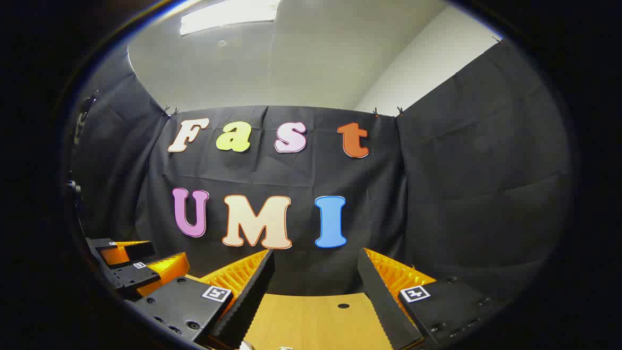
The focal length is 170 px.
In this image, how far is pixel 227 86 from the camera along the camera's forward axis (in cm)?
239.2

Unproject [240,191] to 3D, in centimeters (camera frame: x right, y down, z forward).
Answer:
(-39.1, 10.5, 88.2)

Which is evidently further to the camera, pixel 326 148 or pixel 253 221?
pixel 326 148

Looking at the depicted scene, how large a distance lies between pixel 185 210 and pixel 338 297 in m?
1.030

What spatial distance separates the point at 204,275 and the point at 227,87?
311.2 centimetres

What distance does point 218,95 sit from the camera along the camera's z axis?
2.587m

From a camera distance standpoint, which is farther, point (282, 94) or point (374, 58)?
point (282, 94)

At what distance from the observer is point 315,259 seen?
78.7 centimetres

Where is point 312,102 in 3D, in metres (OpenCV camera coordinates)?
(0.008, -1.561, 2.987)

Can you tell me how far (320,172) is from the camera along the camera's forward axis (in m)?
0.974

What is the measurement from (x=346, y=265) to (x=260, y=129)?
1093 millimetres

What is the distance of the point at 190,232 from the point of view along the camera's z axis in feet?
2.433

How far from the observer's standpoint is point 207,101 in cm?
267.4

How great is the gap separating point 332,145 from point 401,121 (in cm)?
62.0

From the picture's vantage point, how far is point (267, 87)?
8.386 feet

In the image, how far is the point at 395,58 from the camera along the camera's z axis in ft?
5.356

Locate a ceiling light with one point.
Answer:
(229, 11)
